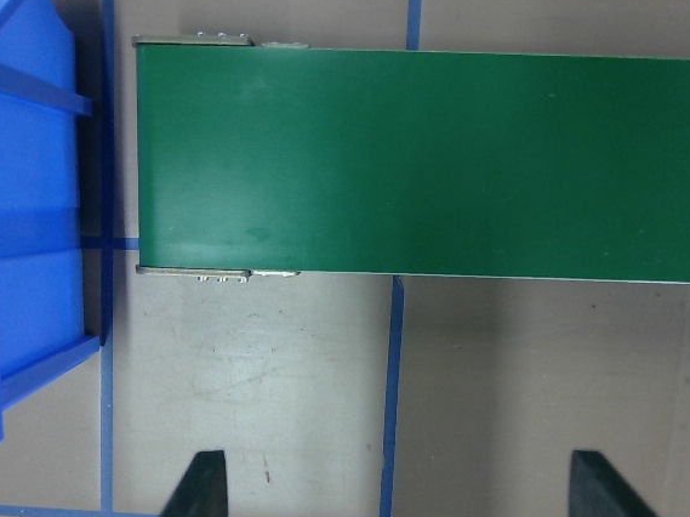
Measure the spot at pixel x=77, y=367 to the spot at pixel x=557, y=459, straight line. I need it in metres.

0.413 m or so.

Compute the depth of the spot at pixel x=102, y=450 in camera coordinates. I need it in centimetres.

The camera is 48.5 cm from the spot at pixel x=102, y=450.

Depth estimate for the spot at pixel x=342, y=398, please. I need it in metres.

The depth is 0.473 m.

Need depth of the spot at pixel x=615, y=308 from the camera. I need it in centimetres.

It's about 45.7 cm away.

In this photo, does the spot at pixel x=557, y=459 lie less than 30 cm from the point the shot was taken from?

No

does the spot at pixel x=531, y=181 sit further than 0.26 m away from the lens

Yes

